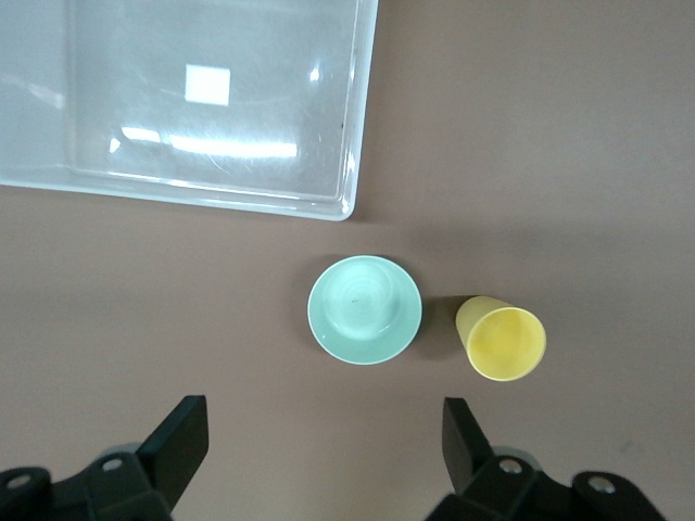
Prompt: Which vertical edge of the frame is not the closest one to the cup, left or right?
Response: left

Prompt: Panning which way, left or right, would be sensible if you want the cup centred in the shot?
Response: right

